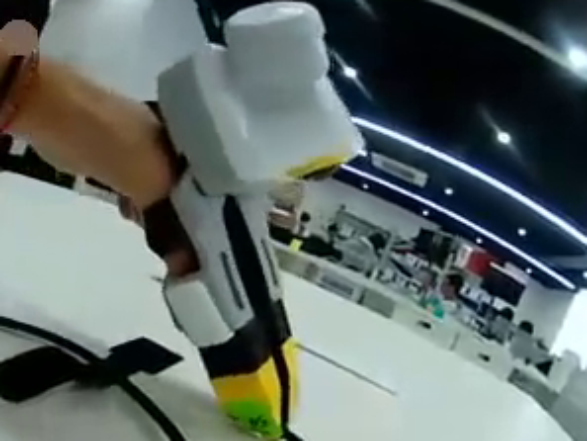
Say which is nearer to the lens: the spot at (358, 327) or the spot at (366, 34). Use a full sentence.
Measured from the camera, the closer of the spot at (358, 327) and the spot at (366, 34) is the spot at (358, 327).
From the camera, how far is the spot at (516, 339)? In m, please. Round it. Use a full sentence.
Judging by eye, the spot at (516, 339) is 2.7 meters from the camera.
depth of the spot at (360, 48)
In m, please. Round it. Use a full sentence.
In camera coordinates, the spot at (360, 48) has a depth of 3.6 meters.
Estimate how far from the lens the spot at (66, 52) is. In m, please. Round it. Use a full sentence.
From the lens, the spot at (66, 52) is about 2.7 meters away.
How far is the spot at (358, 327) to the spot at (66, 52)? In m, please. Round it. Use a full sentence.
Taking depth into account, the spot at (358, 327) and the spot at (66, 52) are 3.1 meters apart.
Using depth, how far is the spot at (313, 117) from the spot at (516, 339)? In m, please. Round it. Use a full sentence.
distance from the spot at (313, 117) to the spot at (516, 339) is roughly 3.1 meters
